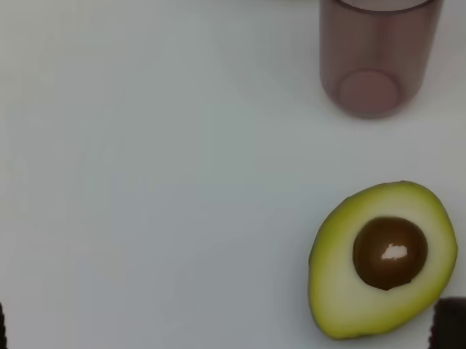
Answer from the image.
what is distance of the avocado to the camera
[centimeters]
29.0
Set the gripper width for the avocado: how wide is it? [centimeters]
6.5
